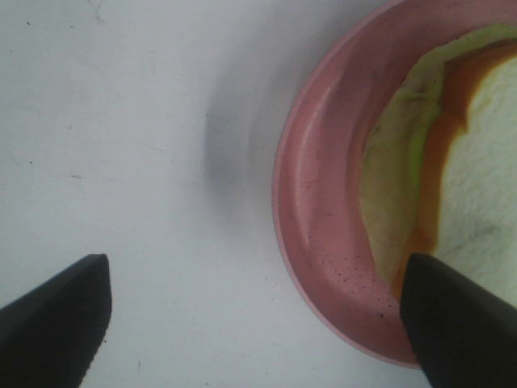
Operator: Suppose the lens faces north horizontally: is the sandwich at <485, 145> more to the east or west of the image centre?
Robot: East.
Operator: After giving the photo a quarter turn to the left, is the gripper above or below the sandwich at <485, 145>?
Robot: Below.
